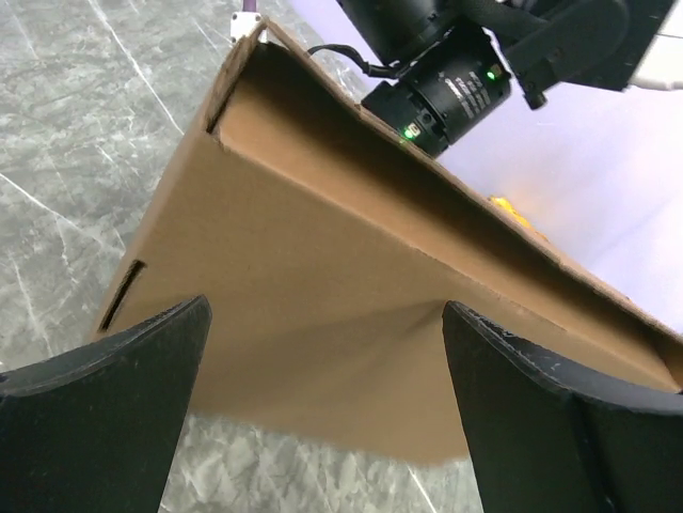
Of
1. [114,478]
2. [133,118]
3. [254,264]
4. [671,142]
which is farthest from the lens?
[671,142]

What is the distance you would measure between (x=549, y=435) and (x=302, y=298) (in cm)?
9.6

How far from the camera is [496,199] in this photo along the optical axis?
693 mm

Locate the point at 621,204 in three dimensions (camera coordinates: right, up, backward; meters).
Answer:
(0.439, 0.085, -0.645)

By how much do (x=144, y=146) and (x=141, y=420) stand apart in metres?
0.281

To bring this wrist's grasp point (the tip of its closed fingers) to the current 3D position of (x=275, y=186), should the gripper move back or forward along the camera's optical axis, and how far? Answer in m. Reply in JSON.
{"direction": "back", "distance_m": 0.033}

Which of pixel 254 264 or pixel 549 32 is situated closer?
pixel 254 264

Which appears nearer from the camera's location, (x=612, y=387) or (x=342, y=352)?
(x=612, y=387)

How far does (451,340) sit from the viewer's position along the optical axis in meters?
0.137

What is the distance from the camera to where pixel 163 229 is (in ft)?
0.412

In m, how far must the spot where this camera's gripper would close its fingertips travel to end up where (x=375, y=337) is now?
0.034

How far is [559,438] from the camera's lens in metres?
0.069

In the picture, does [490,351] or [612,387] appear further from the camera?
[490,351]

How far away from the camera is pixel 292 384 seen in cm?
20.2

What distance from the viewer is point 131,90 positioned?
0.351 meters

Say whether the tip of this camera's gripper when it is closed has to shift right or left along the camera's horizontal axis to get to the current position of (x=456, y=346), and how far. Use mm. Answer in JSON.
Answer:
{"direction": "right", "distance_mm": 43}

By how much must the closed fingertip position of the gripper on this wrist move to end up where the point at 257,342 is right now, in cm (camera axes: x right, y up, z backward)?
(-2.8, -1.7, -2.4)

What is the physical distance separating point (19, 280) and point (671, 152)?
2.480 feet

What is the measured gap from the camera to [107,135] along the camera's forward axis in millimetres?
312

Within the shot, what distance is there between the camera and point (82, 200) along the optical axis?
27.3 centimetres

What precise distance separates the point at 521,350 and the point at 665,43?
0.212 metres

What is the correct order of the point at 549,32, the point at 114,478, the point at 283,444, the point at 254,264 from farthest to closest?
the point at 283,444, the point at 549,32, the point at 254,264, the point at 114,478

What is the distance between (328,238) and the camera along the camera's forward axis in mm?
131

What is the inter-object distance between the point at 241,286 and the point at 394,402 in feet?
0.382

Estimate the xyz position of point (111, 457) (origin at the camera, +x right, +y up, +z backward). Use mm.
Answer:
(-49, -43, -89)

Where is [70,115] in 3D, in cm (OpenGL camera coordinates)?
(-19.6, 10.4, -30.1)
